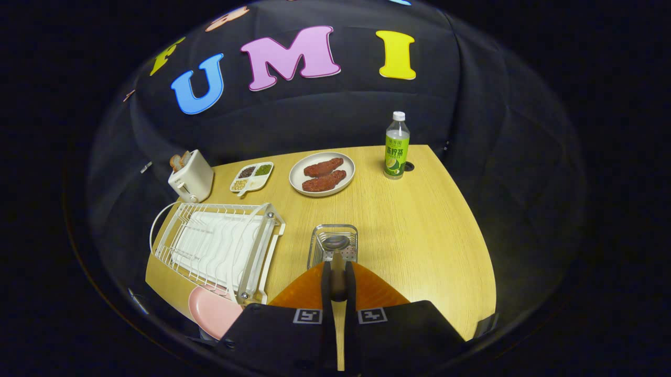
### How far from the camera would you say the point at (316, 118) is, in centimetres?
60.9 centimetres

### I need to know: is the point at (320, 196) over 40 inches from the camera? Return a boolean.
False

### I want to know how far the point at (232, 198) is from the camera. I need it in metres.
0.496 metres

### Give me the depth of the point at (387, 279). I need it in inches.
10.8 inches

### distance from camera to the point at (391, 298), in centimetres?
7.8 centimetres

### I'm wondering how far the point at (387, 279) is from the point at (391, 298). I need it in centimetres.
23.4 centimetres

